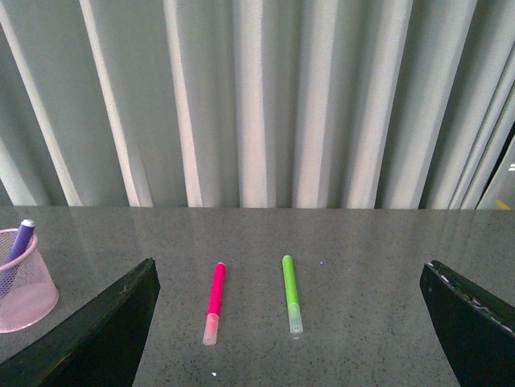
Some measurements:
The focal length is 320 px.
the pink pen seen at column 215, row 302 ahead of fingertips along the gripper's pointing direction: 22.1cm.
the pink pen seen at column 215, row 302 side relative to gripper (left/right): Left.
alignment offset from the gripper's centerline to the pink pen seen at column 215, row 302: 6.5cm left, 26.3cm down.
